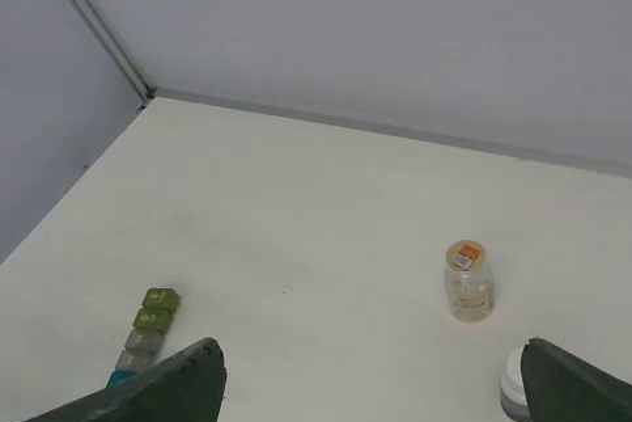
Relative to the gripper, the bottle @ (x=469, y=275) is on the right.
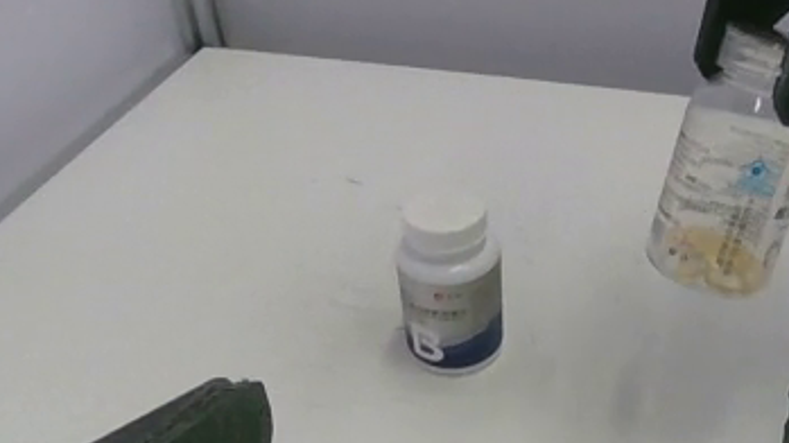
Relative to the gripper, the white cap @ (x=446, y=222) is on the left.
